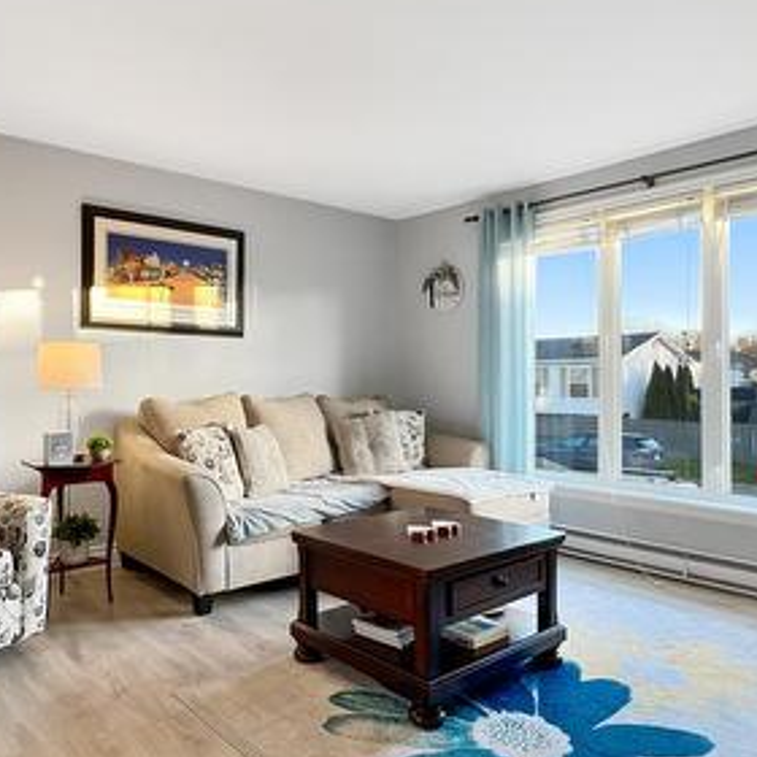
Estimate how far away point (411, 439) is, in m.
4.234
